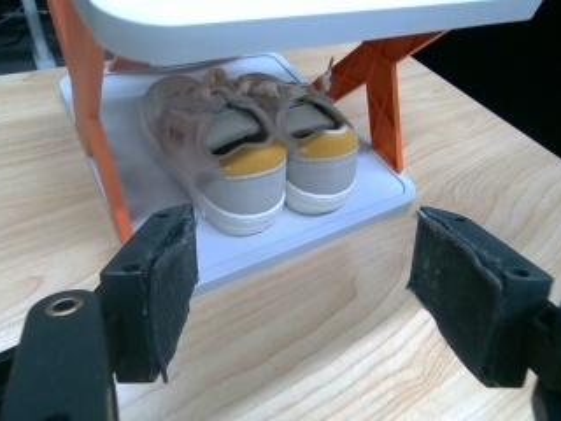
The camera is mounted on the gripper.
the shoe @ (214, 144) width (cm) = 8
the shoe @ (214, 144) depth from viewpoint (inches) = 10
